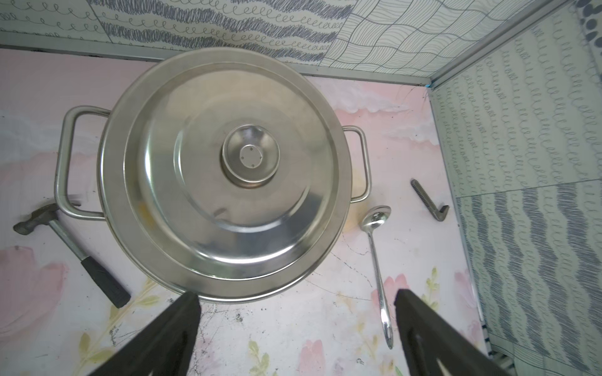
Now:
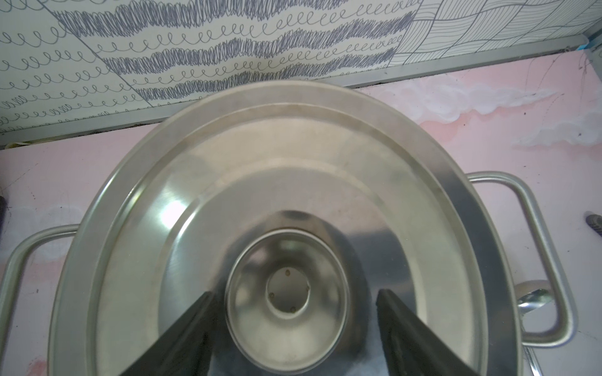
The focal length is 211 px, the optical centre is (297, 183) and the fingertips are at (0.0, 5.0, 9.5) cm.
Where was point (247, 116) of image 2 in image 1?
[229, 66]
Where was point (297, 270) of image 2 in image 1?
[256, 147]
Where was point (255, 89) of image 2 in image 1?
[236, 52]
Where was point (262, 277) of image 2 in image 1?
[238, 148]
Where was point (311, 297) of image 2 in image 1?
[261, 161]
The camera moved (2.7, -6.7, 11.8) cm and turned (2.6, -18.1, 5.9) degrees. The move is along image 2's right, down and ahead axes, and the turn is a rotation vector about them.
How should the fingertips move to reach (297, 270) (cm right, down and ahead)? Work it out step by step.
Same point in image 1: (256, 147)
Lens distortion: small, but non-square pixels can throw off triangulation
Depth by eye ≈ 10.7 cm
Right of the camera ≈ 0.0 cm
Down from the camera ≈ 4.1 cm
From the fingertips = (right, down, depth) − fingertips = (0.0, 4.1, 10.7) − (0.0, 5.0, 9.5) = (0.0, -0.9, 1.2) cm
Is that point where the fingertips would close? maybe
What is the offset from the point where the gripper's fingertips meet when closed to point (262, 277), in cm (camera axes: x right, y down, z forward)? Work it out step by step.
Same point in image 1: (238, 148)
Lens distortion: small, but non-square pixels can throw off triangulation
Depth by eye ≈ 10.5 cm
Right of the camera ≈ -1.7 cm
Down from the camera ≈ 4.4 cm
From the fingertips = (right, down, depth) − fingertips = (-1.7, 4.4, 10.5) − (0.0, 5.0, 9.5) = (-1.7, -0.6, 1.0) cm
Is that point where the fingertips would close? maybe
